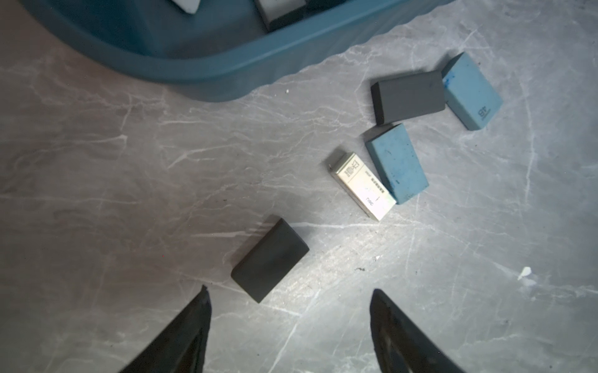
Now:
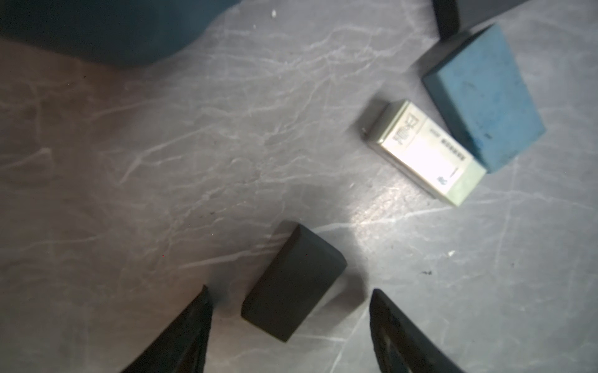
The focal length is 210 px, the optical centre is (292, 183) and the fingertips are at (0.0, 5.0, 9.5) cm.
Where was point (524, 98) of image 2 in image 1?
[416, 164]
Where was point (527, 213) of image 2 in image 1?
[424, 237]
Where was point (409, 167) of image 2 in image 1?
[353, 192]
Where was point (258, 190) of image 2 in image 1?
[259, 190]
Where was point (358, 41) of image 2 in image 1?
[332, 115]
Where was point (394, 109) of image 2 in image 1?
[347, 156]
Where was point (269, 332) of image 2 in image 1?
[248, 293]
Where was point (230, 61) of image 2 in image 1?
[257, 110]
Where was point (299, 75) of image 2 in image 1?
[296, 126]
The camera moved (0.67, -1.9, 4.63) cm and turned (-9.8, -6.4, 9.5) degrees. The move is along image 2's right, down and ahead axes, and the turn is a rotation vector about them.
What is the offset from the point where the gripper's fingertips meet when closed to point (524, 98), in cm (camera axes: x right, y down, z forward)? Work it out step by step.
Same point in image 1: (416, 164)
Lens distortion: small
Corrected for the turn = (416, 164) rotated by (9.8, 6.4, -9.5) degrees = (447, 99)
Shift in x = 447 - 524 = -77 px
Pixels from centre = 447 - 292 = 155 px
Depth = (focal length * move right - pixels from centre * move ahead) / shift = (210 * 0.67 - 155 * 4.63) / (-77) = (140.7 - 717.65) / (-77) = -576.95 / (-77) = 7.5 cm
Right of the camera = (x - centre x) * depth / focal length = (524 - 292) * 7.5 / 210 = 8.3 cm
Down from the camera = (y - centre y) * depth / focal length = (98 - 183) * 7.5 / 210 = -3.0 cm
From the fingertips = (right, down, depth) - fingertips = (8.3, -3.0, 7.5) - (0.0, 5.0, 9.5) = (8.3, -8.0, -2.0) cm
Between the fingers? no
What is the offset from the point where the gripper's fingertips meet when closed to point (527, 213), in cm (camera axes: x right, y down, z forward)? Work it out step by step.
Same point in image 1: (424, 237)
Lens distortion: small
Corrected for the turn = (424, 237) rotated by (9.8, 6.4, -9.5) degrees = (461, 177)
Shift in x = 461 - 527 = -66 px
Pixels from centre = 461 - 292 = 169 px
Depth = (focal length * move right - pixels from centre * move ahead) / shift = (210 * 0.67 - 169 * 4.63) / (-66) = (140.7 - 782.47) / (-66) = -641.77 / (-66) = 9.7 cm
Right of the camera = (x - centre x) * depth / focal length = (527 - 292) * 9.7 / 210 = 10.9 cm
Down from the camera = (y - centre y) * depth / focal length = (213 - 183) * 9.7 / 210 = 1.4 cm
From the fingertips = (right, down, depth) - fingertips = (10.9, 1.4, 9.7) - (0.0, 5.0, 9.5) = (10.9, -3.6, 0.2) cm
Between the fingers? no
